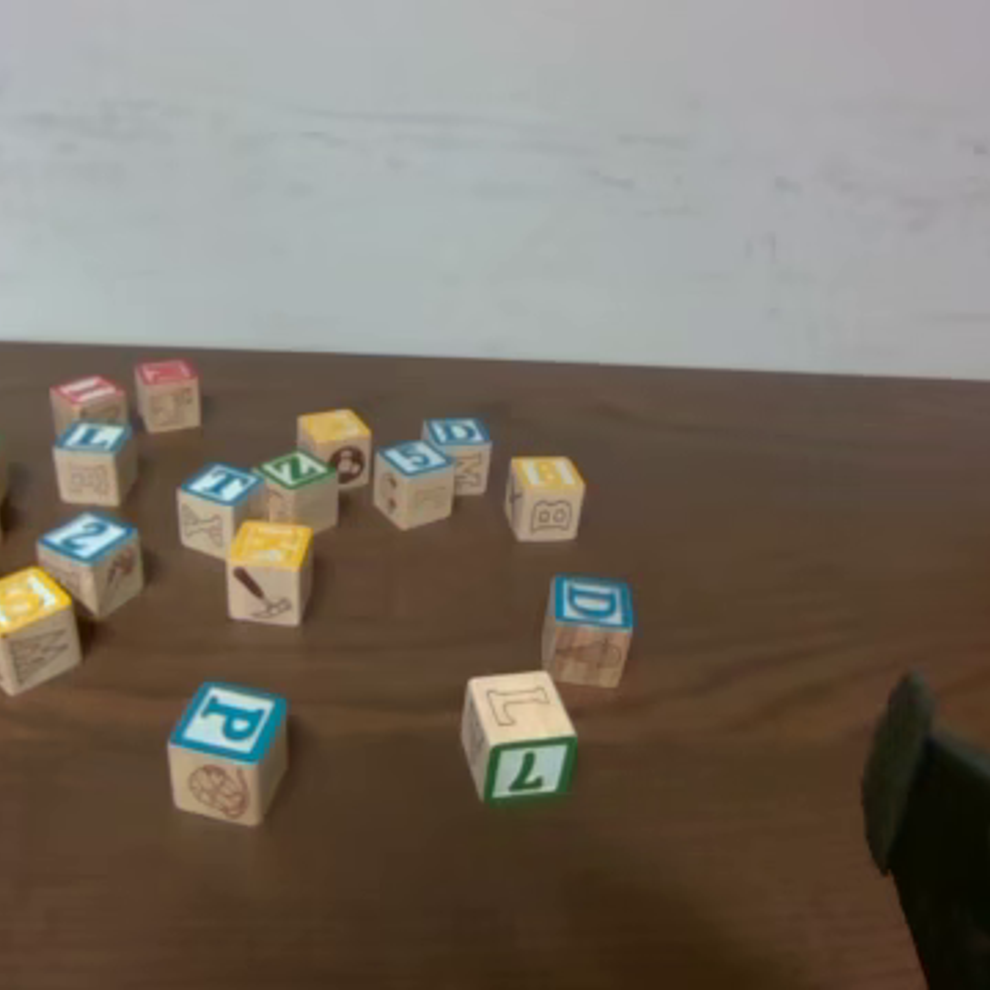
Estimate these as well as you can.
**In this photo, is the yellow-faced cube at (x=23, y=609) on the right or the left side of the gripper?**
left

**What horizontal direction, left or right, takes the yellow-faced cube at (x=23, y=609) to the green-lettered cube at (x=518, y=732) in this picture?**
right

